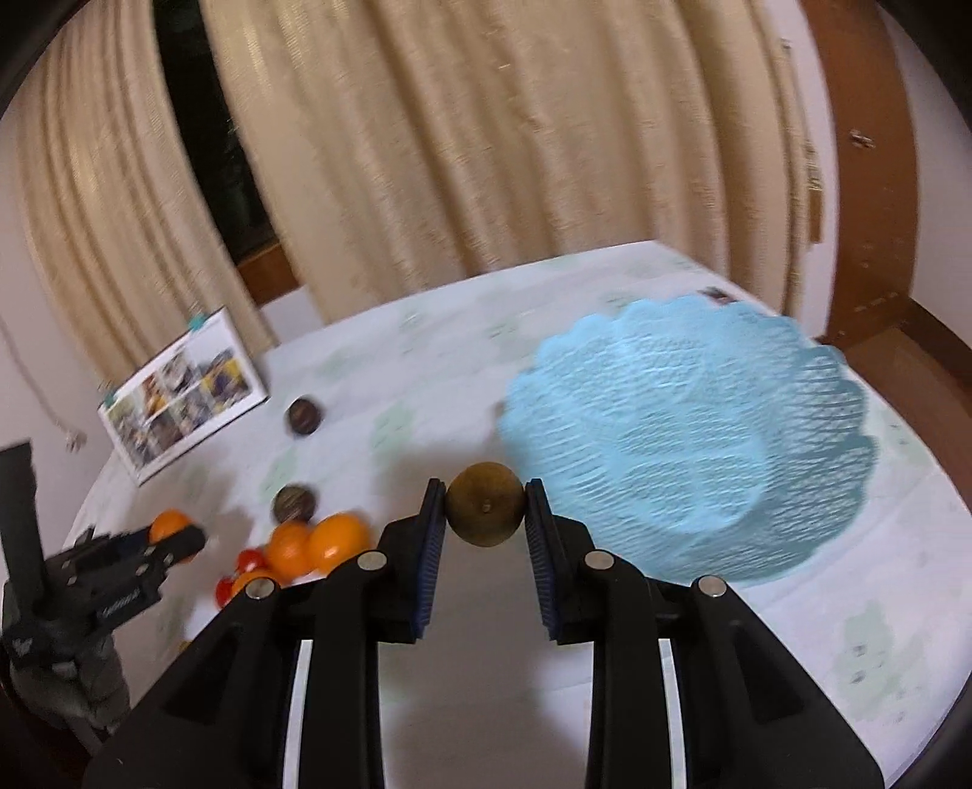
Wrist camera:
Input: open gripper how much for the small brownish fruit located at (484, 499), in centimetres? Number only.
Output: 2.6
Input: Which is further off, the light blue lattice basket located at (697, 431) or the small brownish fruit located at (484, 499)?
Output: light blue lattice basket
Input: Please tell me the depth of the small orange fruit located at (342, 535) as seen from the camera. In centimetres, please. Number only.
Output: 19.7
